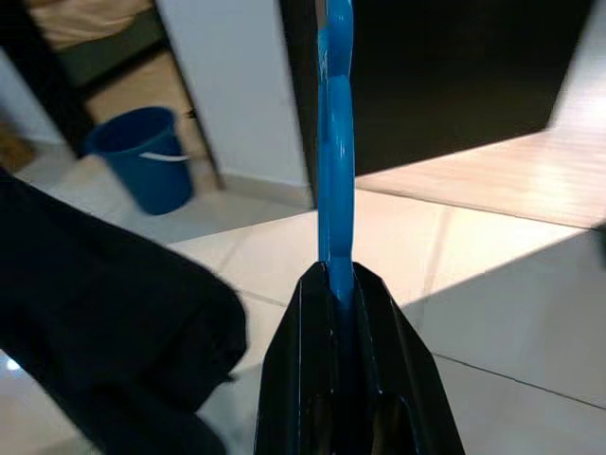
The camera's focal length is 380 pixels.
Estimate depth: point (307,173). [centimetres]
114.2 centimetres
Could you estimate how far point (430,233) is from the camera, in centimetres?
107.6 centimetres
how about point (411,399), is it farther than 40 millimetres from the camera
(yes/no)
yes
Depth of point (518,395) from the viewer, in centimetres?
78.8 centimetres
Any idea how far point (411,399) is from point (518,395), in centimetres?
90.0 centimetres
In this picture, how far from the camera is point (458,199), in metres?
1.153 metres
